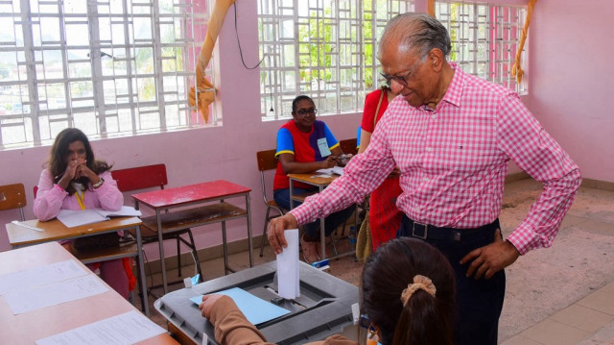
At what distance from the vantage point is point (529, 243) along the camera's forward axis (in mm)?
1696

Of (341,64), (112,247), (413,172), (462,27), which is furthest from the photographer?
(462,27)

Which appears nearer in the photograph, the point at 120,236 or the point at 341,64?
the point at 120,236

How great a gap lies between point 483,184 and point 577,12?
20.6 ft

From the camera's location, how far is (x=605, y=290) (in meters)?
3.88

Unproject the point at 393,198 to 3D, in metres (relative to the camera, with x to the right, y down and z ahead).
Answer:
(0.41, 0.12, 2.63)

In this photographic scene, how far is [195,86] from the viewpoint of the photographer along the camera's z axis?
4.66 meters

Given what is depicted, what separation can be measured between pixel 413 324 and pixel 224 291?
70 centimetres

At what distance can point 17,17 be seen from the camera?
3.84m

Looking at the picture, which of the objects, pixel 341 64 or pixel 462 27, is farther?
pixel 462 27

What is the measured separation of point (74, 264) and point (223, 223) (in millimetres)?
2001

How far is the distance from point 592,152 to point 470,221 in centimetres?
615

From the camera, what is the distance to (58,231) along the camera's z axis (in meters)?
3.09

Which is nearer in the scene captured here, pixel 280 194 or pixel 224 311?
pixel 224 311

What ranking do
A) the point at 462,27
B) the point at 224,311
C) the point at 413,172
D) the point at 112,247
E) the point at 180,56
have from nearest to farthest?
the point at 224,311 → the point at 413,172 → the point at 112,247 → the point at 180,56 → the point at 462,27

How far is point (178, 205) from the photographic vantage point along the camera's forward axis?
361 centimetres

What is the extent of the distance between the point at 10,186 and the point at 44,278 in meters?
2.02

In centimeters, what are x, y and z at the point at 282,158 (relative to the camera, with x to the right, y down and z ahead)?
(-20, -12, 464)

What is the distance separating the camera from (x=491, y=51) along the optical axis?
7.25 m

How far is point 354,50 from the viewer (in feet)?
18.8

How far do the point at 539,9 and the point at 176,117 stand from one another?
5.26 meters

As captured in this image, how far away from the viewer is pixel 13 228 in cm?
315

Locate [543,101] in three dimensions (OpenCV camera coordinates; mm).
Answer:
(3157, -948, 7523)
